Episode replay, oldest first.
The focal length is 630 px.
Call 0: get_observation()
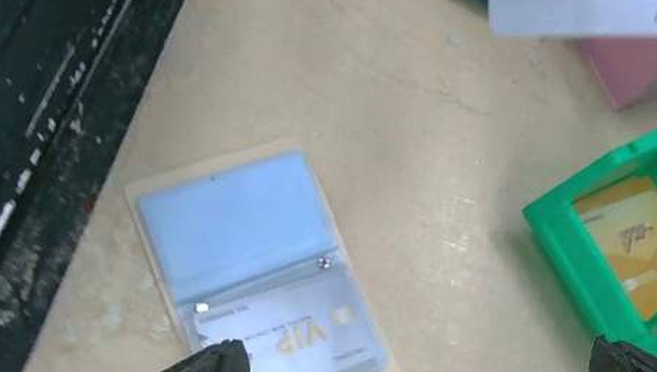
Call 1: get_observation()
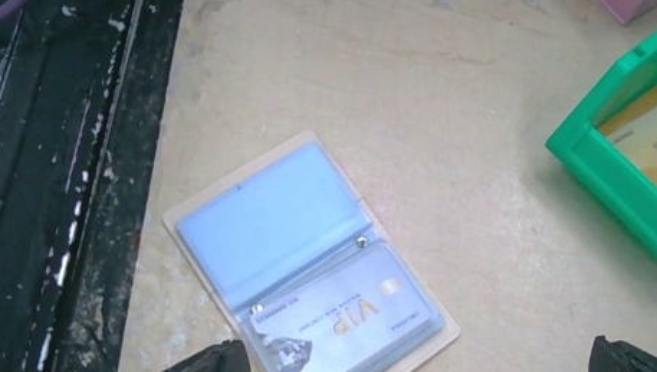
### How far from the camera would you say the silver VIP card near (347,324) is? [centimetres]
About 34.2 cm

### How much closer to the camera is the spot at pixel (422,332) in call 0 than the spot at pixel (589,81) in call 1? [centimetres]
6.5 cm

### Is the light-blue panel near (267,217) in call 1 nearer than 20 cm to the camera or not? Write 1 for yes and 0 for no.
0

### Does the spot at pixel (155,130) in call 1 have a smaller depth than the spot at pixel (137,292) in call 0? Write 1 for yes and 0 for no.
0

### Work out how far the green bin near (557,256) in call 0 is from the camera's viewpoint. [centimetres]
About 37.4 cm

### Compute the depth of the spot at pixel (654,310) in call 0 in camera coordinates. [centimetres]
About 40.0 cm

